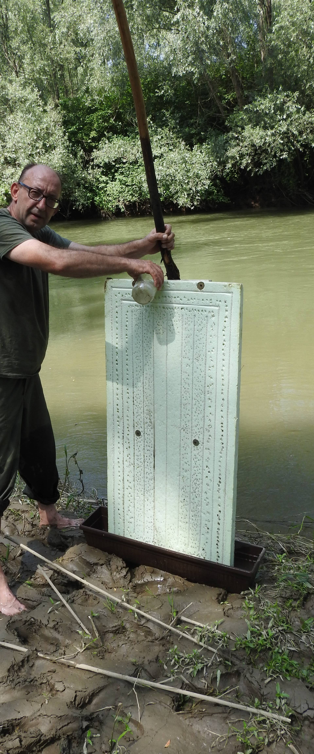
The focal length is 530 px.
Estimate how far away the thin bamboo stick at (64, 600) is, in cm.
222.3
